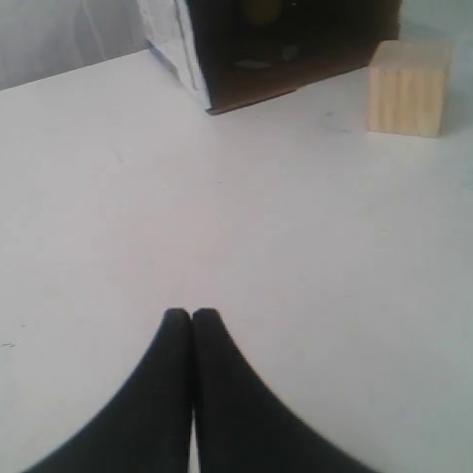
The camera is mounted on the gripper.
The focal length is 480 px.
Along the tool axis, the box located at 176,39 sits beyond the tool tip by 43 centimetres.
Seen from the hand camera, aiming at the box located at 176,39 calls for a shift up.
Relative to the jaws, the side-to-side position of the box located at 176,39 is 1 centimetre to the left.
